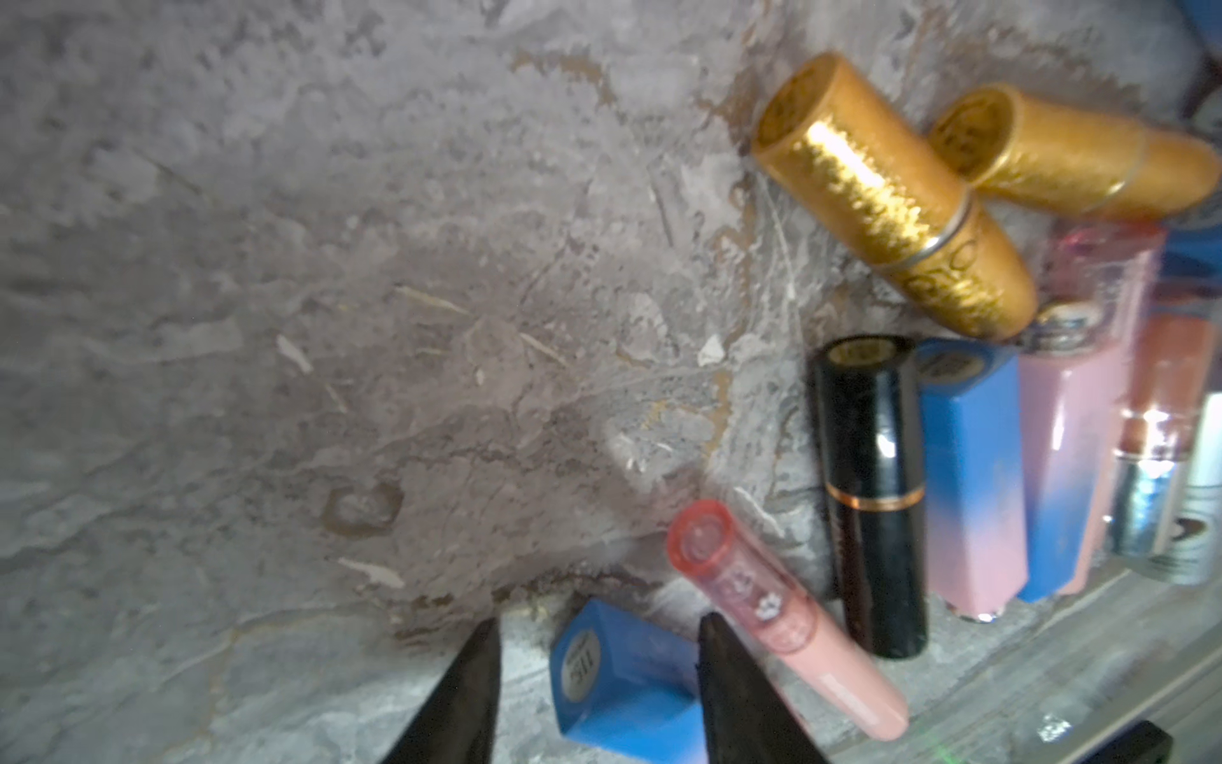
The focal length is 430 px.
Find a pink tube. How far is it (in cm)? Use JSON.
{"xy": [780, 621], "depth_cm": 9.7}
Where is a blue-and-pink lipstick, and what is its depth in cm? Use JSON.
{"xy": [621, 687], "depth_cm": 8.4}
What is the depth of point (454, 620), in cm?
9.1
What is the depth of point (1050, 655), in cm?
17.7
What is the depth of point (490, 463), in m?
0.083
